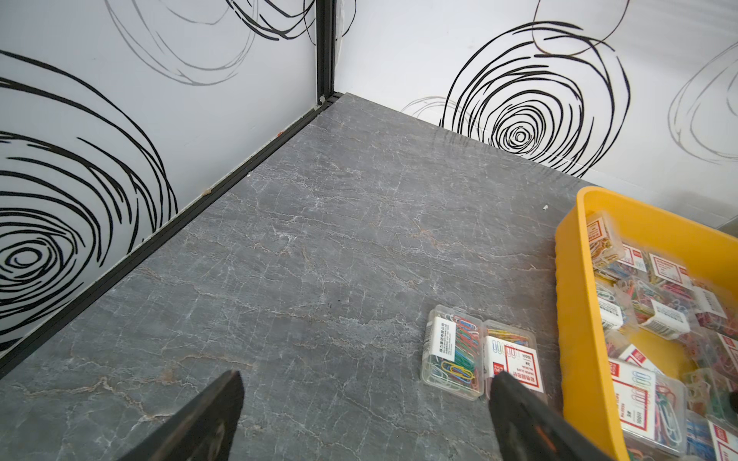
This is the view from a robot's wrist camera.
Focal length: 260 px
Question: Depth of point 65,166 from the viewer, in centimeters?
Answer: 24.7 cm

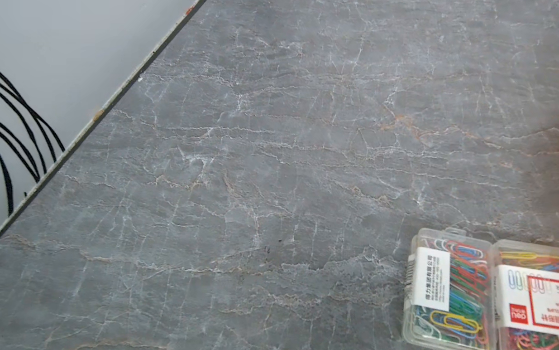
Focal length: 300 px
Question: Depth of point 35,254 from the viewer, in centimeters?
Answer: 26.0 cm

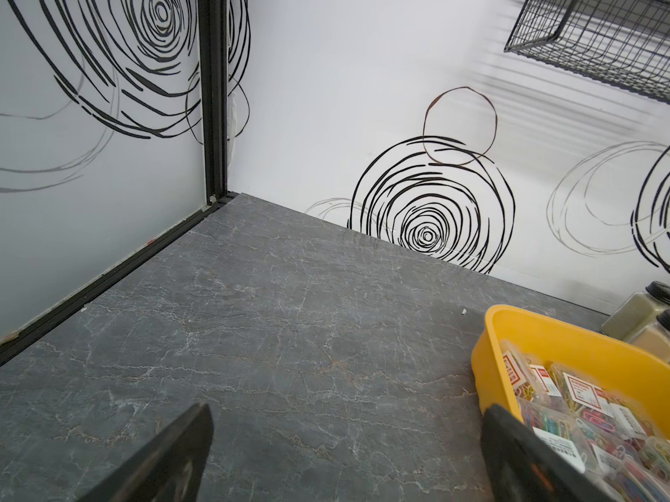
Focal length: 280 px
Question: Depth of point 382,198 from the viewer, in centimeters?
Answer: 55.1 cm

